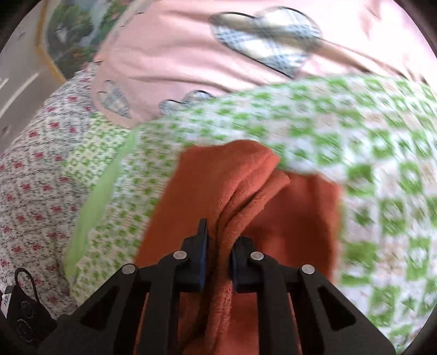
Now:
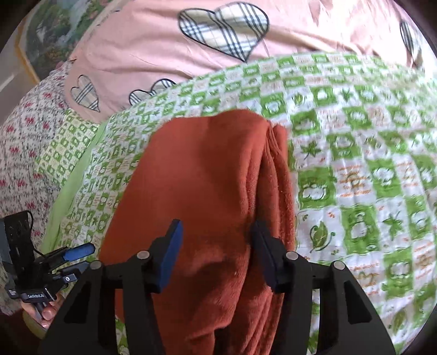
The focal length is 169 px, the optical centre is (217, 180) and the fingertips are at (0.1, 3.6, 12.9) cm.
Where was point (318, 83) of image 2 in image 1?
[376, 124]
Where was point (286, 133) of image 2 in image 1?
[337, 190]
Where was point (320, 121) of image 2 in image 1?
[377, 181]
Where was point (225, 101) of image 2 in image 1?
[273, 133]
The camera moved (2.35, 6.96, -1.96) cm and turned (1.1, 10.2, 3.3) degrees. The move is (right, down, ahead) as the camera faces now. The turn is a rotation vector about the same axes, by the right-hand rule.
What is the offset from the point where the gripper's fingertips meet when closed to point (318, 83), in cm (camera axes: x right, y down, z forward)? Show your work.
Same point in image 1: (376, 124)
Lens distortion: too large to triangulate
Estimated depth ≈ 20.3 cm
Right of the camera ≈ 16.5 cm
Down from the camera ≈ -15.7 cm
Offset = (right, down, depth) − fingertips = (16.5, -15.7, 20.3) − (0.1, 3.6, 12.9) = (16.4, -19.3, 7.4) cm
Between the fingers? no
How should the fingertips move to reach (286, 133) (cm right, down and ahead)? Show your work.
Same point in image 1: (337, 190)
Lens distortion: too large to triangulate
Estimated depth ≈ 19.2 cm
Right of the camera ≈ 8.6 cm
Down from the camera ≈ -5.9 cm
Offset = (right, down, depth) − fingertips = (8.6, -5.9, 19.2) − (0.1, 3.6, 12.9) = (8.5, -9.5, 6.3) cm
Between the fingers? no
